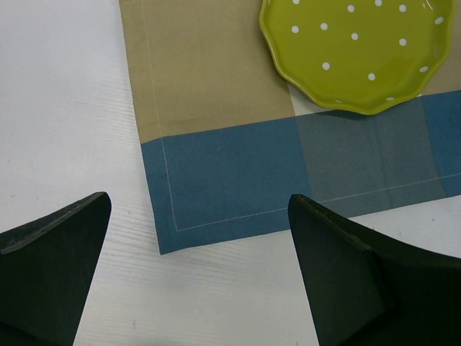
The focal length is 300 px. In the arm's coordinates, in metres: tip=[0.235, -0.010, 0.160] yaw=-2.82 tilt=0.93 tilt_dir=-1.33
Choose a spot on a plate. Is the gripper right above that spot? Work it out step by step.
Plate: at (360, 40)
Where the gripper would land: (190, 188)
Gap right in the picture ≈ 0.169 m
Gap up in the picture ≈ 0.148 m
Picture right, in the arm's axes = (cos(yaw), sin(yaw)) = (cos(-2.82), sin(-2.82)) = (-0.949, -0.316)
Picture up, in the arm's axes = (-sin(yaw), cos(yaw)) = (0.316, -0.949)
Move = gap right * picture right + gap up * picture up = 0.169 * (-0.949, -0.316) + 0.148 * (0.316, -0.949) = (-0.114, -0.194) m
New position = tip + move = (0.235, -0.010) + (-0.114, -0.194) = (0.121, -0.204) m
Distance to move = sqrt((-0.114)^2 + (-0.194)^2) = 0.225 m
Lined up (within 0.02 m)? 0.225 >= 0.02, so no
